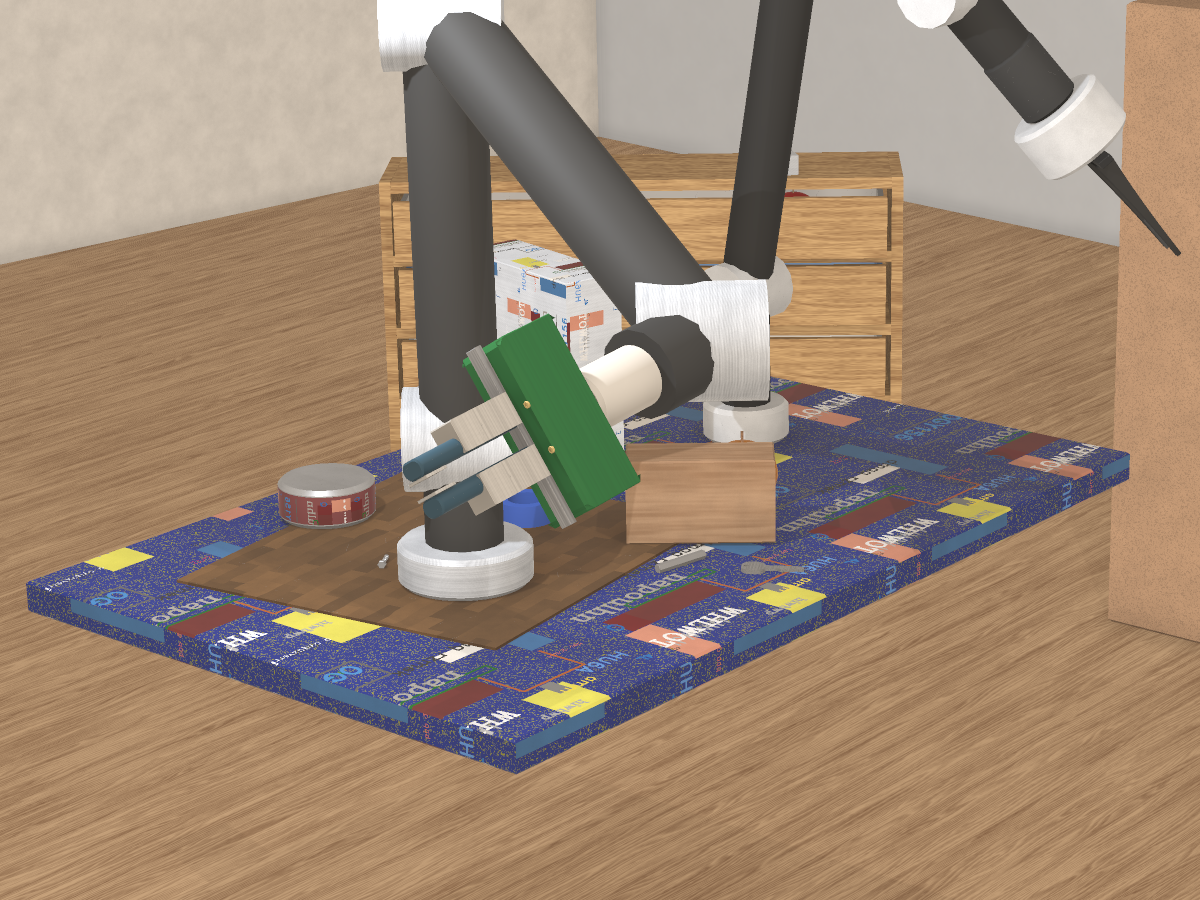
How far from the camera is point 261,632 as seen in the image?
2469mm

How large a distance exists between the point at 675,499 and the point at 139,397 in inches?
115.74

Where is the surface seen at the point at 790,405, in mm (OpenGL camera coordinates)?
(185, 43, -3019)

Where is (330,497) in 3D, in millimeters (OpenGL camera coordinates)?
(-233, -41, -2683)

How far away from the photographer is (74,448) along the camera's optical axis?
203.16 inches

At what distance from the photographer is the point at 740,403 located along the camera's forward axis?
2897mm

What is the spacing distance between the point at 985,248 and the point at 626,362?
13.946ft

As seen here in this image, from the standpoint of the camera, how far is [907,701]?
4048 millimetres

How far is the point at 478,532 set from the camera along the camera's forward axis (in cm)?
252.5

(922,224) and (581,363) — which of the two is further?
(922,224)

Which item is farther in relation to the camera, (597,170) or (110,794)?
(110,794)

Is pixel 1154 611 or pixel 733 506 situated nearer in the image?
pixel 733 506

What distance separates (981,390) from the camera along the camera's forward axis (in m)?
5.36

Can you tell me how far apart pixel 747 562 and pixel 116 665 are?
1.83 metres

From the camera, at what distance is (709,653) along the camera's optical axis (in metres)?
2.41

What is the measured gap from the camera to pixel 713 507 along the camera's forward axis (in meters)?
2.63

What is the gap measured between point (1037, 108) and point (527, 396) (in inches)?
24.79
